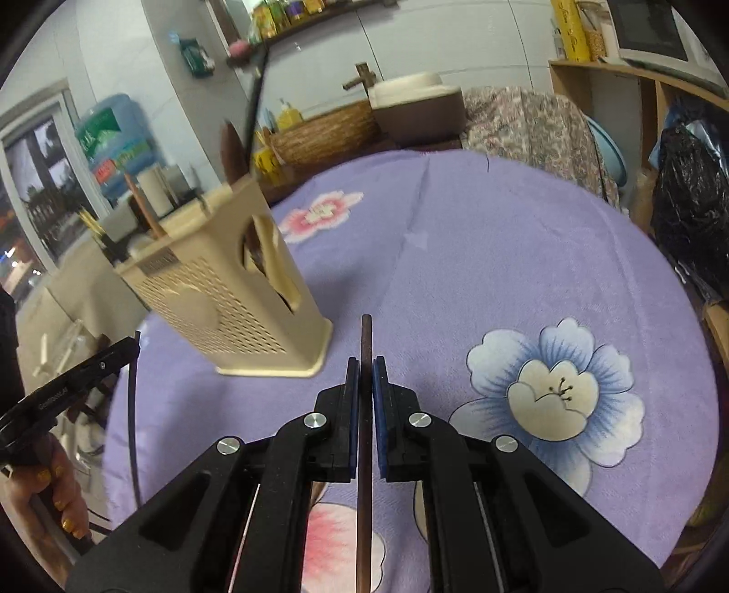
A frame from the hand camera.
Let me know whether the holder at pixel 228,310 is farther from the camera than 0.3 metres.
No
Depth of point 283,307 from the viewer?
19.1 centimetres
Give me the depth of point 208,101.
75.5 centimetres
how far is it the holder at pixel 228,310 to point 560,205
36.7 centimetres
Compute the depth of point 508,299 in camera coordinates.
21.3 centimetres
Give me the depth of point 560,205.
27.1 centimetres
